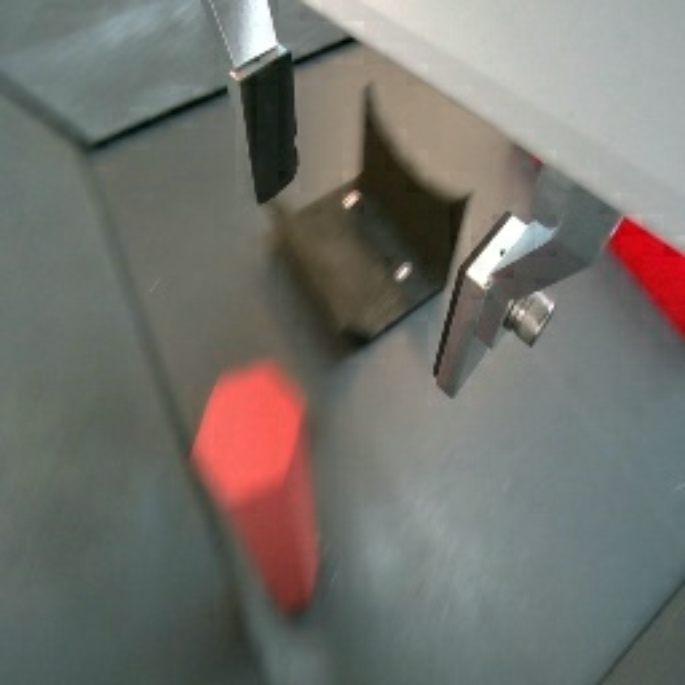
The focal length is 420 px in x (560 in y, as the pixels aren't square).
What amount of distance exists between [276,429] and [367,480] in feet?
0.533

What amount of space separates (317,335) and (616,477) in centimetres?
22.1

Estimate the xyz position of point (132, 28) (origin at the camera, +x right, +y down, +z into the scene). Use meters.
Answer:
(-0.209, -0.244, 0.428)

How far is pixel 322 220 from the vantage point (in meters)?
0.371

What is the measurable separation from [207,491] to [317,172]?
24.8 cm

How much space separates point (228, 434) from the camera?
0.417ft

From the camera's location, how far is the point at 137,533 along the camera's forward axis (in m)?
0.222

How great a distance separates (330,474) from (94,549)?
0.138 meters

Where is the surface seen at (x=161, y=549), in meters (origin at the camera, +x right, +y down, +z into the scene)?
(-0.094, 0.085, 0.225)

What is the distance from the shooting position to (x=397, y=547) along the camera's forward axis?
0.851 ft

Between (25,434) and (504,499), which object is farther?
(504,499)

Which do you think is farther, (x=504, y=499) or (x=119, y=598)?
(x=504, y=499)

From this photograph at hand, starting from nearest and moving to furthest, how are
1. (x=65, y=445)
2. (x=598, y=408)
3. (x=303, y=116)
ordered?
(x=65, y=445) → (x=598, y=408) → (x=303, y=116)

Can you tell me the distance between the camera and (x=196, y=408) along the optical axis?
29.9 cm

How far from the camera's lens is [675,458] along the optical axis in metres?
0.283

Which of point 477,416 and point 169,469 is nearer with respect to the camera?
point 169,469

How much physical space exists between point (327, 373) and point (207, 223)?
0.531 ft

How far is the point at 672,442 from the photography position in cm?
28.9

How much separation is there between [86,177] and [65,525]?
0.939 ft

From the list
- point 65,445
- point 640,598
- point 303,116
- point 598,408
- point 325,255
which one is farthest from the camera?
point 303,116

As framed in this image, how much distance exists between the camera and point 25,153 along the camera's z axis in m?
0.354

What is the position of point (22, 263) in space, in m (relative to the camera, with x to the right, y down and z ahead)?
(-0.212, -0.040, 0.281)

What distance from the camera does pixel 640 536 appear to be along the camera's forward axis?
26.1 centimetres
